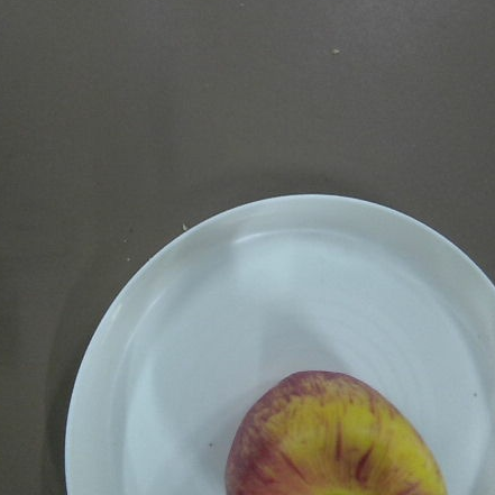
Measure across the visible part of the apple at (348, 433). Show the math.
Real span ≈ 5.9 cm
Edge pixels: (237, 433), (416, 433)
Apparent span = 416 - 237 = 179 px
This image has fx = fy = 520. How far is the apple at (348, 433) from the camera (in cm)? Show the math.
Distance = focal length · real span / apparent span = 520 · 5.9 / 179 = 17.1 cm
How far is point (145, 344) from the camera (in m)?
0.208
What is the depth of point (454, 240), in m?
0.231
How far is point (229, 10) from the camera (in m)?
0.228
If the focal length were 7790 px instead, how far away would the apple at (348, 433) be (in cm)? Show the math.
Distance = focal length · real span / apparent span = 7790 · 5.9 / 179 = 256.8 cm
